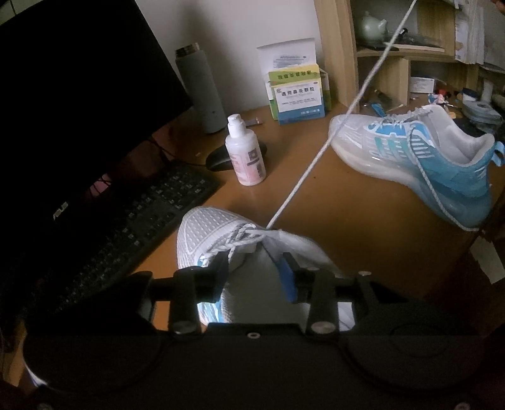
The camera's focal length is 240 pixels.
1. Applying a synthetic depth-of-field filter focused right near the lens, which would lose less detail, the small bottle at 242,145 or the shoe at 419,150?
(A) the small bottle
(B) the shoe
B
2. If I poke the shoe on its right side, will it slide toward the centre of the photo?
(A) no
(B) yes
B
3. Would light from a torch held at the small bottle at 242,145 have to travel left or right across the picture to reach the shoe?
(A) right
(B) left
A
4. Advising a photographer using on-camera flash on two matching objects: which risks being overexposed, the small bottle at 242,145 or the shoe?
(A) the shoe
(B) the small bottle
A
